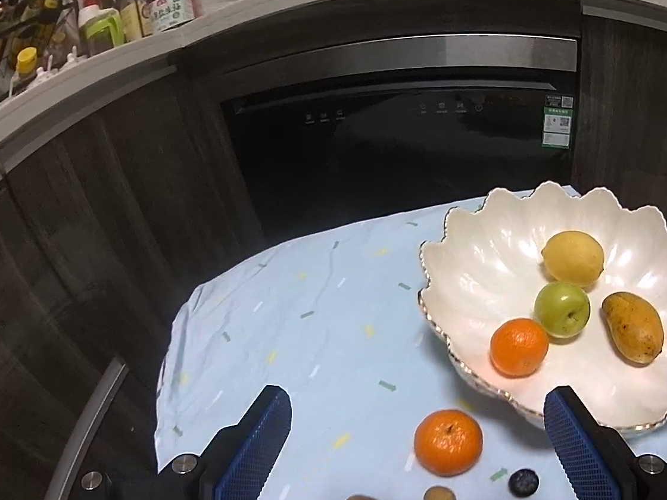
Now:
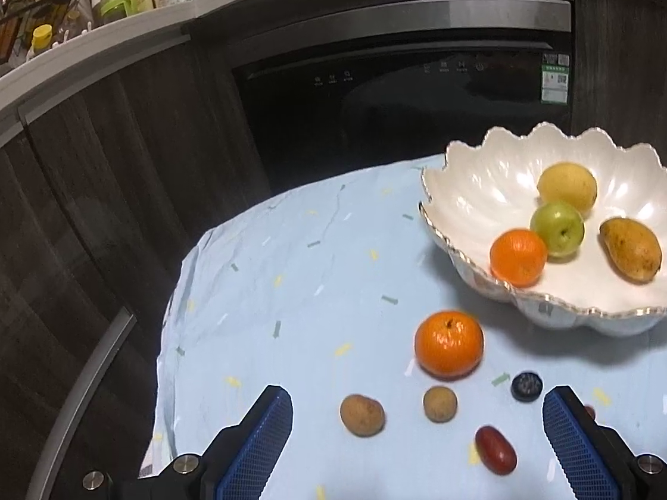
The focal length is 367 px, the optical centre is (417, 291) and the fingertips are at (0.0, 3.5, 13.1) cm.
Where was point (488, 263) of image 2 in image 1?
[488, 352]
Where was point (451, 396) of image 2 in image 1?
[450, 497]
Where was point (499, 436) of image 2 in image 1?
out of view
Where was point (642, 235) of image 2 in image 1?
[646, 319]
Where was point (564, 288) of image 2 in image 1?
[565, 374]
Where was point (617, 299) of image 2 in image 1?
[616, 386]
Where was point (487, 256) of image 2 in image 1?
[487, 343]
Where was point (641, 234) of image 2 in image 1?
[644, 318]
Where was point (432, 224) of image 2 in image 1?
[430, 317]
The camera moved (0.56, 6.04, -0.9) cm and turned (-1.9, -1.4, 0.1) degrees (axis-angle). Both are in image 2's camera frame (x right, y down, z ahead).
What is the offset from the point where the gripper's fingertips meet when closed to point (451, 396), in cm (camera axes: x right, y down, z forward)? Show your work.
In image 1: (450, 497)
Lens distortion: too large to triangulate
Depth ≈ 22.1 cm
Right of the camera ≈ 2.1 cm
Down from the camera ≈ 6.5 cm
From the fingertips = (right, down, depth) - fingertips = (2.1, 6.5, 22.1) - (0.0, 3.5, 13.1) = (2.1, 3.0, 9.0) cm
Between the fingers? no
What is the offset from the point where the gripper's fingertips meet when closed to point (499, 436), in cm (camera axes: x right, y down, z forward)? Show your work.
In image 1: out of view, so can't triangulate
Depth ≈ 19.9 cm
Right of the camera ≈ 4.8 cm
Down from the camera ≈ 8.5 cm
From the fingertips = (right, down, depth) - fingertips = (4.8, 8.5, 19.9) - (0.0, 3.5, 13.1) = (4.8, 5.0, 6.8) cm
Between the fingers? no
